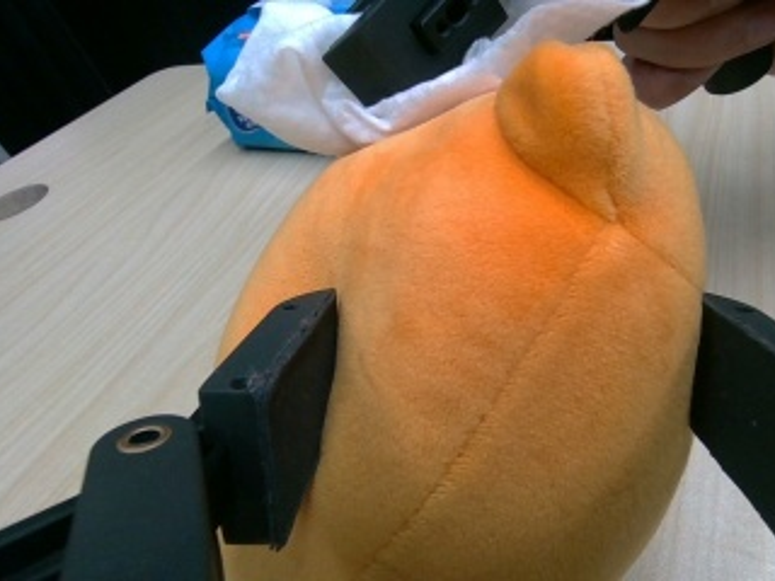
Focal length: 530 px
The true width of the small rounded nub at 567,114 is 2.2 cm.
